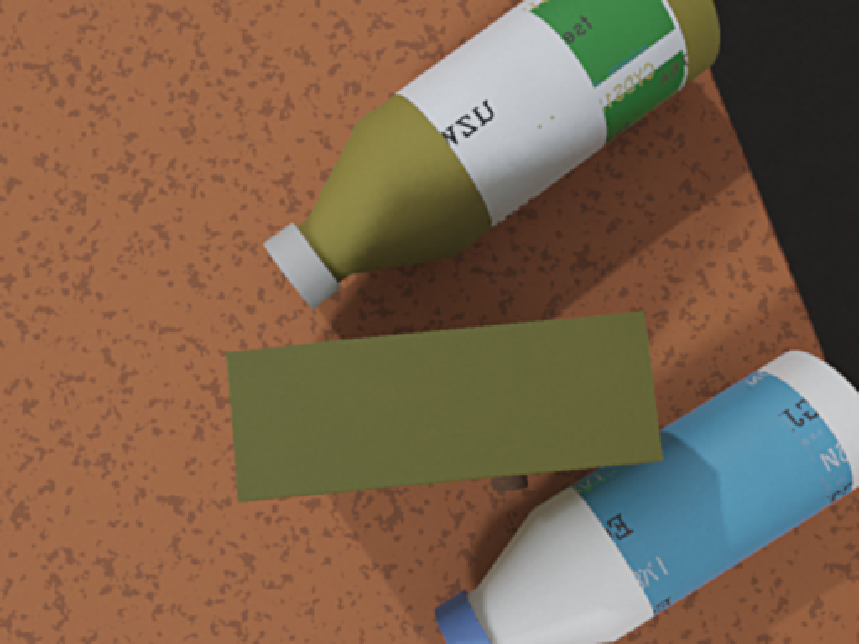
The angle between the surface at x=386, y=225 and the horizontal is 38 deg.
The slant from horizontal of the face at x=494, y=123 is 11 deg.
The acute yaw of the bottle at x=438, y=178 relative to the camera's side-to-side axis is 37 deg.
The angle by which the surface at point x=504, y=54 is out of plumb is 67 deg.
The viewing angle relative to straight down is 5 deg.
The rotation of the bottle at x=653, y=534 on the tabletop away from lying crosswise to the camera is 31 deg.
